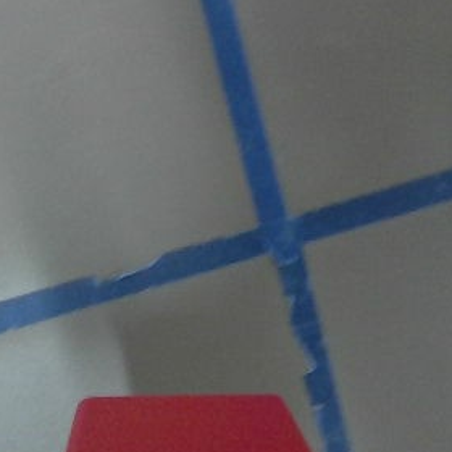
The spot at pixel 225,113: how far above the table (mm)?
0
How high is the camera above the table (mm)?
250
